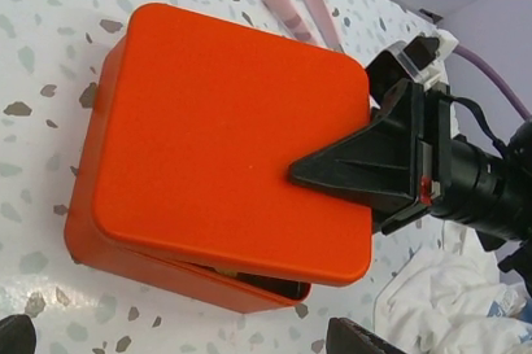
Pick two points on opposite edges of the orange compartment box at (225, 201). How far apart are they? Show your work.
Physical size ~ 19.7 cm
Opposite edges: (199, 299), (272, 35)
Size in pixels = sqrt((272 - 199)**2 + (299 - 35)**2) = 274 px
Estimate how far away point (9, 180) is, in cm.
32.8
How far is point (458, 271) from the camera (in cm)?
62.6
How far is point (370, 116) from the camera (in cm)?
35.9
